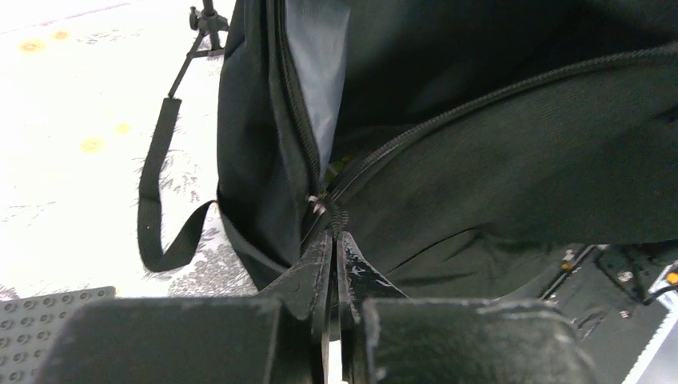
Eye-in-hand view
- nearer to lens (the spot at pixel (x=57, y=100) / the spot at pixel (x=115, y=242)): spot at pixel (x=115, y=242)
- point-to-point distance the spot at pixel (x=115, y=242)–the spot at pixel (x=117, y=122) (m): 0.17
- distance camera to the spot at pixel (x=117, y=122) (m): 0.46
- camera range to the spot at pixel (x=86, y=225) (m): 0.39
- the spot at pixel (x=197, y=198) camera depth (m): 0.43
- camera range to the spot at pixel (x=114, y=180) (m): 0.42
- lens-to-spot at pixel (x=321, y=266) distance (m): 0.10
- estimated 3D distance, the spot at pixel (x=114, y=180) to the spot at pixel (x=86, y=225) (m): 0.06
